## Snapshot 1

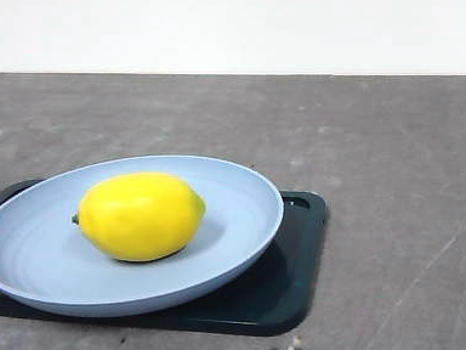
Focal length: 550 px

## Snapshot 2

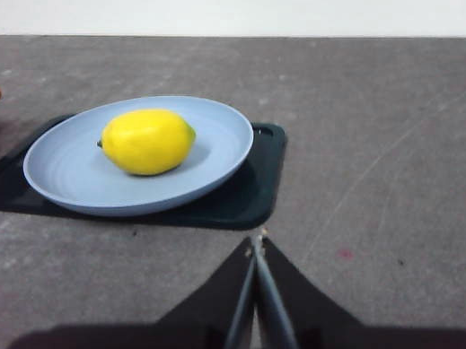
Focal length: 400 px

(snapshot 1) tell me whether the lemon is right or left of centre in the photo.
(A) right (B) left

(B)

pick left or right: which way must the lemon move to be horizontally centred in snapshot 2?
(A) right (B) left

(A)

